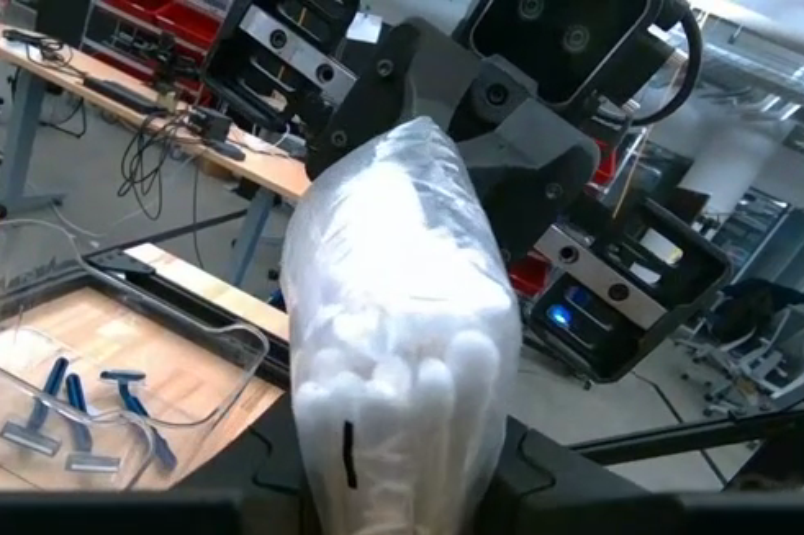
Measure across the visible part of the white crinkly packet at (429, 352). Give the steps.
True span: about 3.0 cm
Edges: (291, 365), (519, 344)
Span in pixels = sqrt((519 - 291)^2 + (365 - 344)^2) = 229 px
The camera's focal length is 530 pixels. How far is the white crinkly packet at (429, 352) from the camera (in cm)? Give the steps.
Depth = focal length * true span / span in pixels = 530 * 3.0 / 229 = 6.9 cm
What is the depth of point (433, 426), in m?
0.061
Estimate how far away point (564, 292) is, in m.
0.185
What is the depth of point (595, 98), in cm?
18.0
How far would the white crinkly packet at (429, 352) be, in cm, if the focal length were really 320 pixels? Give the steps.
Depth = focal length * true span / span in pixels = 320 * 3.0 / 229 = 4.2 cm
